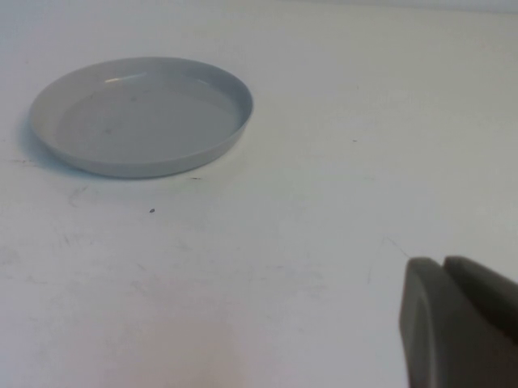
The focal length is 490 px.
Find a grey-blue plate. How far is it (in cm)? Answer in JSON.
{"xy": [142, 112], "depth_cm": 39.5}
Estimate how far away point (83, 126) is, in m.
0.377
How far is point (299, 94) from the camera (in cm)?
43.6
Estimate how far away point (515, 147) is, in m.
0.383
